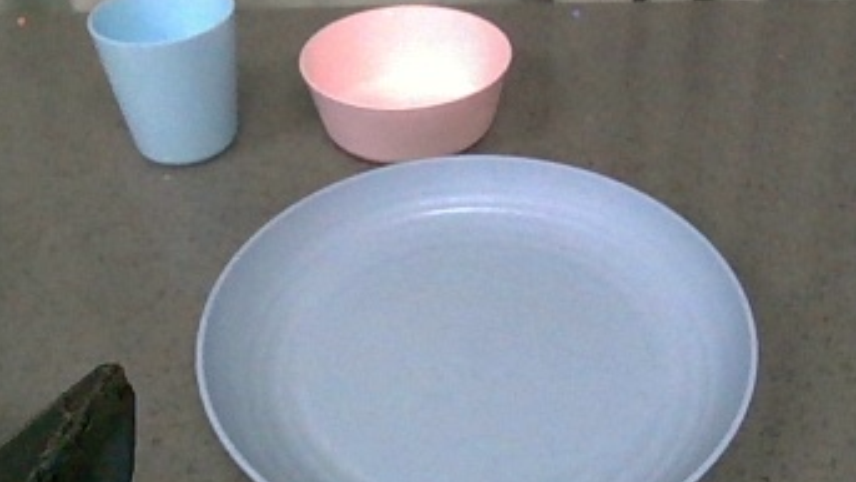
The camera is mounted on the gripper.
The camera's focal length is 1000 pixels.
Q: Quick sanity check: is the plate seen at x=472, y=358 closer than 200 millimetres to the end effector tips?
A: Nope
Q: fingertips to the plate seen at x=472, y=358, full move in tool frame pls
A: Left 3 millimetres, down 209 millimetres, forward 244 millimetres
